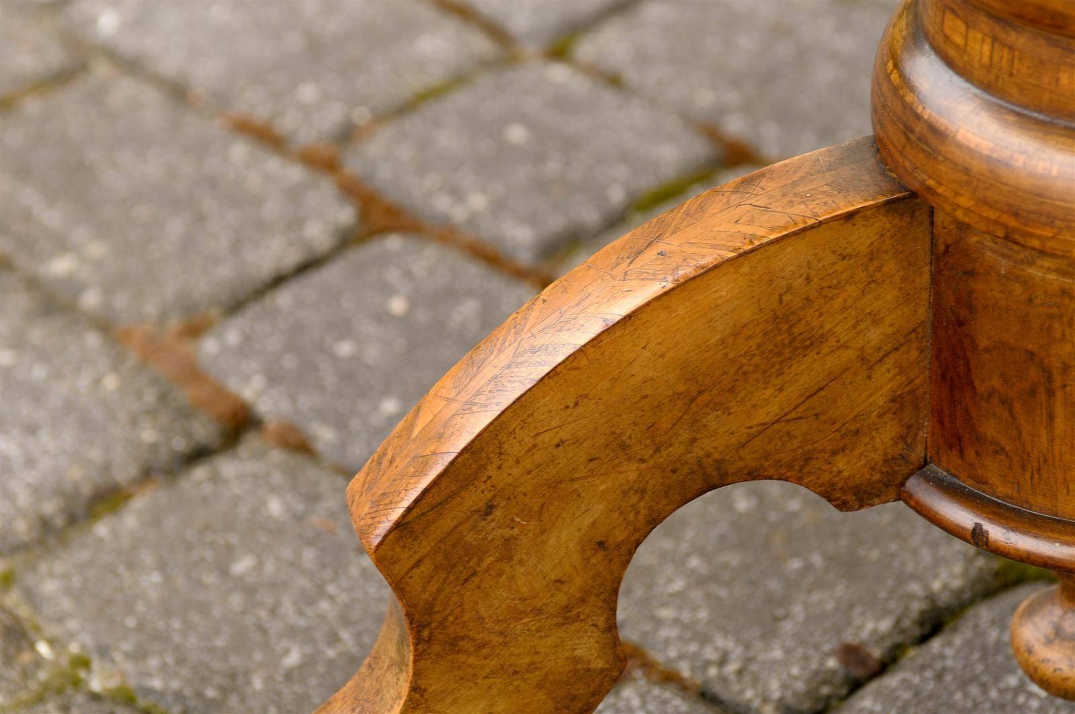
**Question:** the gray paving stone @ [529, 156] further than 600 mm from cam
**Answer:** Yes

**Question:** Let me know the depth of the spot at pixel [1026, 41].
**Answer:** Close to 685 mm.

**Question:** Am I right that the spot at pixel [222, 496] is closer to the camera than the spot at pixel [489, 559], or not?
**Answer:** No

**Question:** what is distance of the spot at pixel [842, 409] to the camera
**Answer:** It's about 743 mm away.

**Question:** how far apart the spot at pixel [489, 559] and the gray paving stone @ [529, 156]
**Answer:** That's roughly 476 mm.

